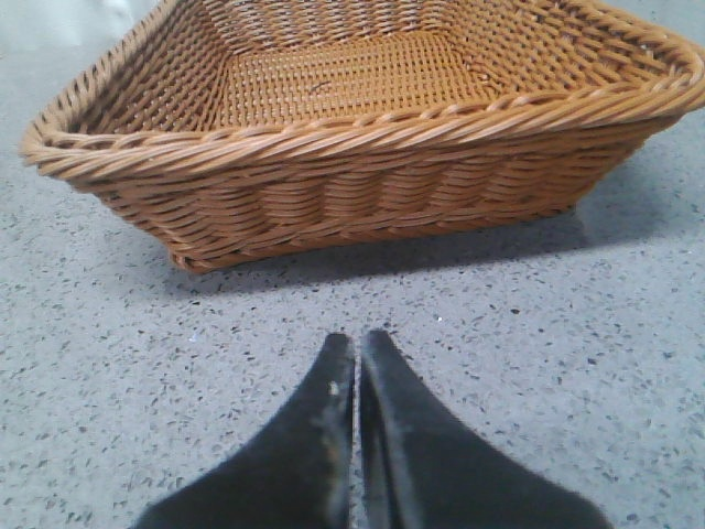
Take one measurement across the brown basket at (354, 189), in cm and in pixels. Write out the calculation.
True size: about 20.9 cm
Edges: (24, 136), (650, 136)
Size in pixels = 650 - 24 = 626 px
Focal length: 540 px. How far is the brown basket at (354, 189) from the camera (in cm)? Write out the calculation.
Distance from the camera = focal length * true size / size in pixels = 540 * 20.9 / 626 = 18.0 cm
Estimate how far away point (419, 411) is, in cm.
7.9
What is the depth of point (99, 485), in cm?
15.3
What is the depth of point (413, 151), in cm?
16.9
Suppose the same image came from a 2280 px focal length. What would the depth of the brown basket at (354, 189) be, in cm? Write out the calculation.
Distance from the camera = focal length * true size / size in pixels = 2280 * 20.9 / 626 = 76.1 cm
